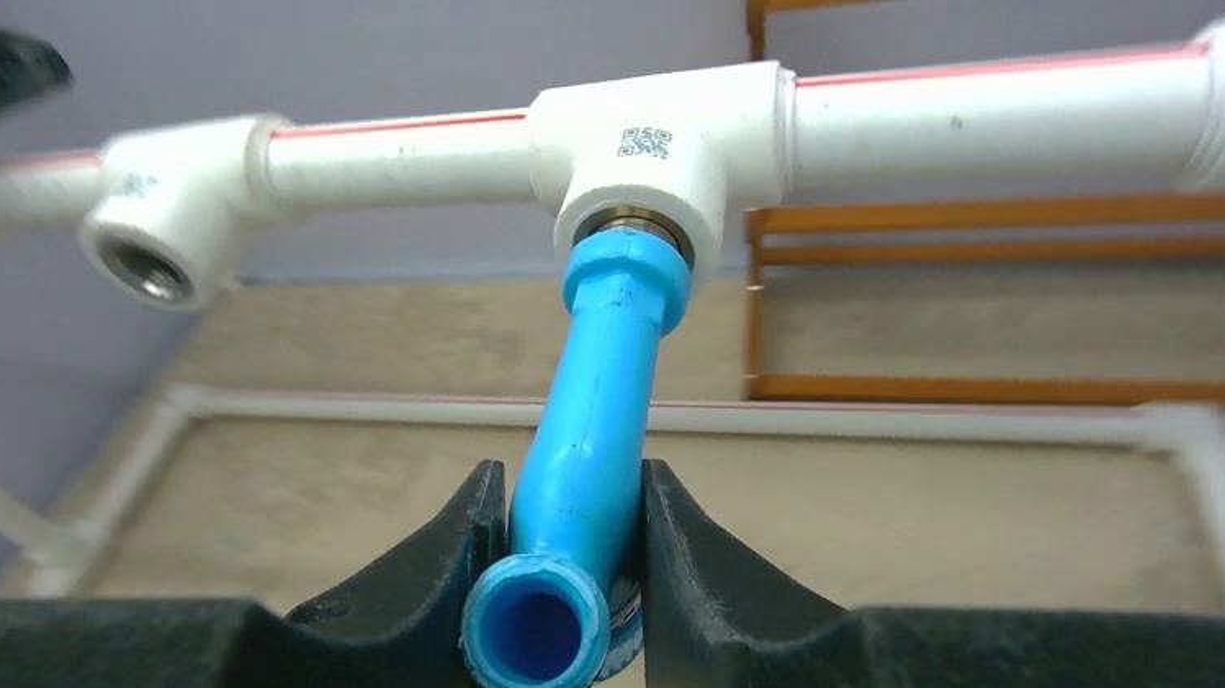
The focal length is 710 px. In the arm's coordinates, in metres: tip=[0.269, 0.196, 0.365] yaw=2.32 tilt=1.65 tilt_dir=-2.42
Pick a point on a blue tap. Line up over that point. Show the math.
Blue tap: at (594, 409)
Going straight down, the gripper lands at: (573, 476)
Error right in the picture ~ 0.011 m
Error up in the picture ~ -0.006 m, ignoring height (the point only appears above the landing spot because of the viewpoint)
Picture right, in the arm's axes = (cos(yaw), sin(yaw)) = (cos(2.32), sin(2.32)) = (-0.681, 0.732)
Picture up, in the arm's axes = (-sin(yaw), cos(yaw)) = (-0.732, -0.681)
Move = error right * picture right + error up * picture up = 0.011 * (-0.681, 0.732) + (-0.006) * (-0.732, -0.681) = (-0.003, 0.012) m
Target = tip + move = (0.269, 0.196) + (-0.003, 0.012) = (0.266, 0.208) m
Length of the move = sqrt((-0.003)**2 + 0.012**2) = 0.012 m
Lined up already (within 0.02 m)? 0.012 < 0.02, so yes
